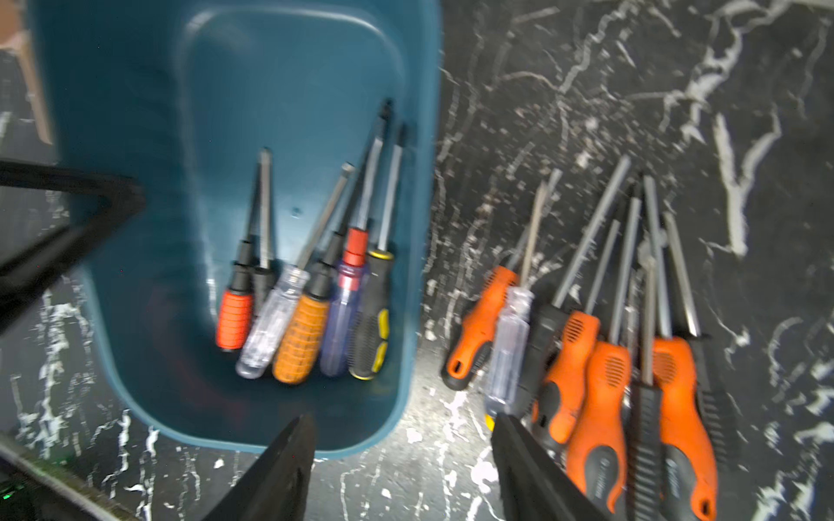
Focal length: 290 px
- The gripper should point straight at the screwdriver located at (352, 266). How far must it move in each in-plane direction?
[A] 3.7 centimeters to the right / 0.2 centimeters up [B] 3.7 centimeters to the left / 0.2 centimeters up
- B
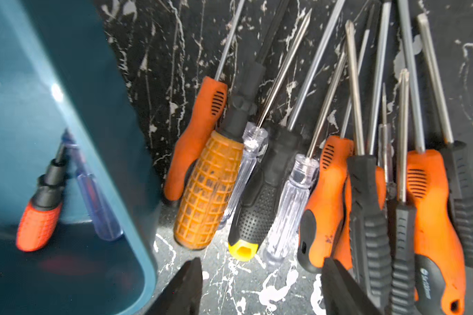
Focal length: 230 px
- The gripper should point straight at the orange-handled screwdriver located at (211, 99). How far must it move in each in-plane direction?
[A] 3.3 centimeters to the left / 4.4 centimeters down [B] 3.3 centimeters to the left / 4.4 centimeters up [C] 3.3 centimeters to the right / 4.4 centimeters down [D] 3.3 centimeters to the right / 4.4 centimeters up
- B
